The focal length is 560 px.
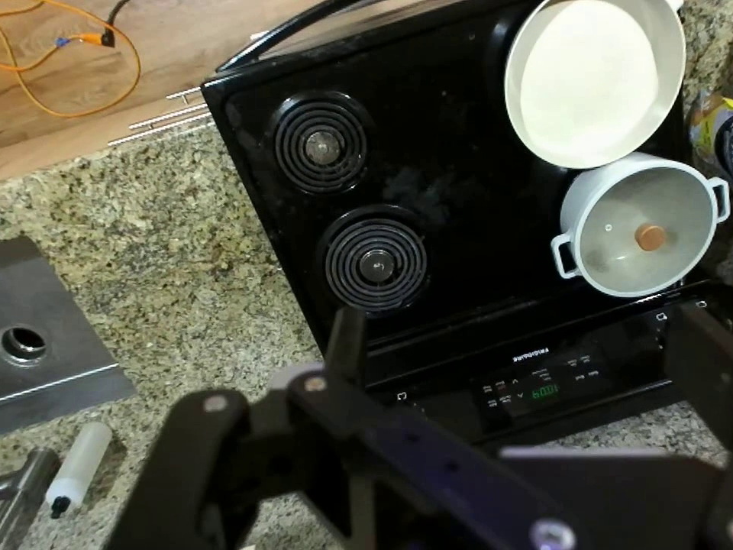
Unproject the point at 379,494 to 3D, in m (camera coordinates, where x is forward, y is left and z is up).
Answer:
(0.096, -0.002, -0.038)

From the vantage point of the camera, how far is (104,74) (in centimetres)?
167.7

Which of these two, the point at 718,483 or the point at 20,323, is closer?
the point at 718,483

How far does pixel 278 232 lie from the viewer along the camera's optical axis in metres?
0.98

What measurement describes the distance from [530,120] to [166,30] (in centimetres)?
119.4

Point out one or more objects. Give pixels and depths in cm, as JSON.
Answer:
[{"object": "glossy black stove", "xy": [459, 198], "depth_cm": 97.2}]

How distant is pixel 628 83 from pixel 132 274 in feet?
3.02

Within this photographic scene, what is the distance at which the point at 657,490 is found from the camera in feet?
0.28

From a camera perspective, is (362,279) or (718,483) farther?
(362,279)

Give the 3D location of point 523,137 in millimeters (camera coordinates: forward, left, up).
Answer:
(868, -248, 217)

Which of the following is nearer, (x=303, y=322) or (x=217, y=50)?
(x=303, y=322)

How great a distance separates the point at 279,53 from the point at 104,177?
0.36 metres

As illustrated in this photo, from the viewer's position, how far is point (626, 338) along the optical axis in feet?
3.01

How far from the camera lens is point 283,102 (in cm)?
88.4

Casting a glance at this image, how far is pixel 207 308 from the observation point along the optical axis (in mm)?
1104

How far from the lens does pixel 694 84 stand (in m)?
0.96

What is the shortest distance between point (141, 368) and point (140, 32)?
3.310 ft

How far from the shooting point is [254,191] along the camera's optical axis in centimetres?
94.4
